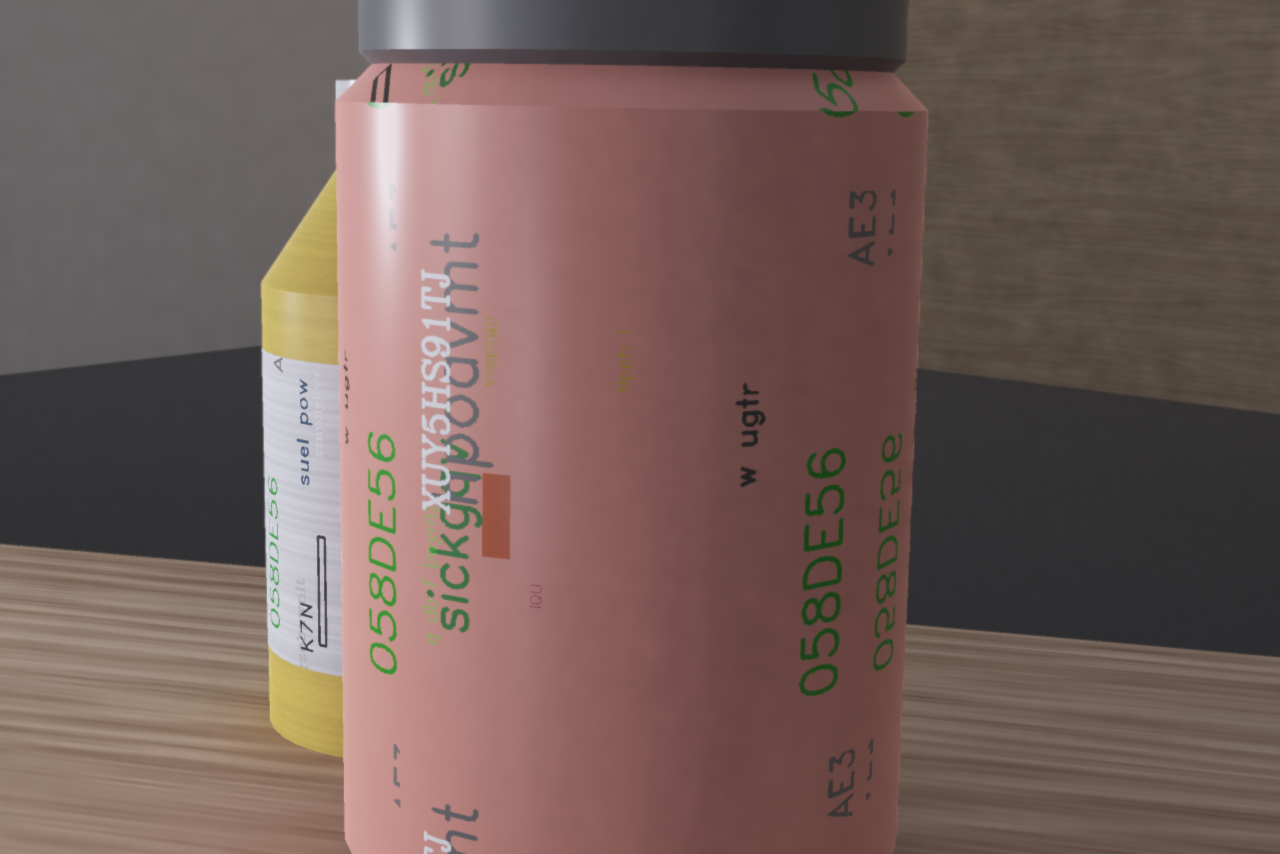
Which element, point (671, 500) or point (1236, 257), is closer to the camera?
point (671, 500)

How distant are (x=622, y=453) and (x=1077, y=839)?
0.377 ft

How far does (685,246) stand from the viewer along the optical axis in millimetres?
231

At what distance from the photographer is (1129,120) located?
10.444 feet

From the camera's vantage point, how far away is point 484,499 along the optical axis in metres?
0.240

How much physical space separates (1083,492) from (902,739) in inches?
84.99

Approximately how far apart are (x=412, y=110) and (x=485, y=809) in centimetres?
9.3

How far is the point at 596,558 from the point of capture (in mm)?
238

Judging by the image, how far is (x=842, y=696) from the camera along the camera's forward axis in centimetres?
25.4

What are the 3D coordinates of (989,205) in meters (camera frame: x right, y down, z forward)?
(0.638, -0.404, 3.382)

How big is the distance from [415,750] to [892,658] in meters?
0.069

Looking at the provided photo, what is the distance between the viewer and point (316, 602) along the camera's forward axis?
1.072 feet

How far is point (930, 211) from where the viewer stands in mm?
3465

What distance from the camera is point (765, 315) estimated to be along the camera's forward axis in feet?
0.774

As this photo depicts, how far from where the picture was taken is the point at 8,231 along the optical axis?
3.234m

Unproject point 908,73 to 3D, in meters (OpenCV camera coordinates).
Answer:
(0.501, -0.660, 3.459)

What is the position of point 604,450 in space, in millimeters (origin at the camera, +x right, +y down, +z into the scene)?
(-5, 3, 235)

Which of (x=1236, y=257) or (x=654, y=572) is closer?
(x=654, y=572)

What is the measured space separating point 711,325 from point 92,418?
2753 mm

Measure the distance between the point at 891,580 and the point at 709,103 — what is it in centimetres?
7.5

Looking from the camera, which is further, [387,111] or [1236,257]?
[1236,257]
